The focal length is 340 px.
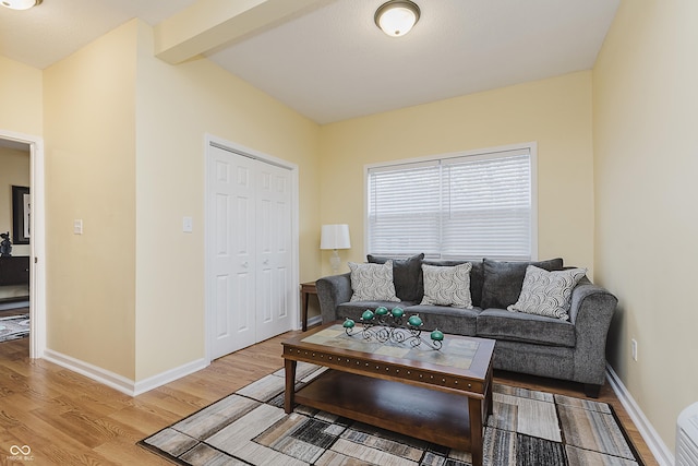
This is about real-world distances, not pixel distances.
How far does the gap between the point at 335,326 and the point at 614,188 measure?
2277mm

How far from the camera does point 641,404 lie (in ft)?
6.40

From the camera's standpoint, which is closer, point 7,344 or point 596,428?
point 596,428

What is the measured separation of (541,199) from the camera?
3.40 meters

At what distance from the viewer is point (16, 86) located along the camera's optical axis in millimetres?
2963

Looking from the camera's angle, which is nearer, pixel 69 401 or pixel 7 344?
pixel 69 401

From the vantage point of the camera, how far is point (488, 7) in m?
2.33

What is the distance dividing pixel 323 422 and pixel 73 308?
240cm

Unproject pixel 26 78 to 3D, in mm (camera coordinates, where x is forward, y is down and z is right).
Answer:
(3037, -1374, -2860)

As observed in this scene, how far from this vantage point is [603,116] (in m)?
2.80

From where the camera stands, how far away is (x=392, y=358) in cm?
183

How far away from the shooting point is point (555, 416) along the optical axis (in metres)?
2.06

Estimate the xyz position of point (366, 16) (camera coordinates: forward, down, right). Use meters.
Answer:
(2.43, -1.54, 0.13)

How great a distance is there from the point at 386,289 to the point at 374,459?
1908 mm

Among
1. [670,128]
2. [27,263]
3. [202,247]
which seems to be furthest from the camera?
[27,263]

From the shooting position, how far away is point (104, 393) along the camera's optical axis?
2.43 metres

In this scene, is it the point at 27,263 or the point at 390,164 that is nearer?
the point at 390,164

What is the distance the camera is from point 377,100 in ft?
12.7

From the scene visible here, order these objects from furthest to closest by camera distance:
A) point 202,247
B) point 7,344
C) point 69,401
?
point 7,344
point 202,247
point 69,401

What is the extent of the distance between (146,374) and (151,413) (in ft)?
1.38

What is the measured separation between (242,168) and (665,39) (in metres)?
3.15

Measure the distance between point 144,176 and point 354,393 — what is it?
2117 millimetres

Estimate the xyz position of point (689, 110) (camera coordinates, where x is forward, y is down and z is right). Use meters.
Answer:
(1.42, -0.51, 1.42)
